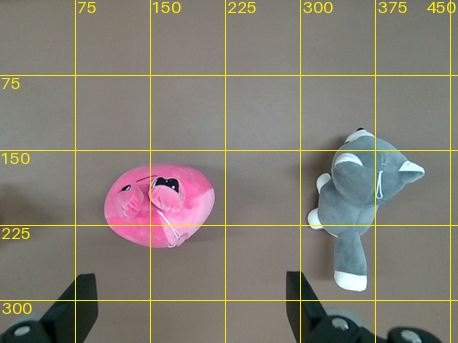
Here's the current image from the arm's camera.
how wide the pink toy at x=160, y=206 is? about 183 mm
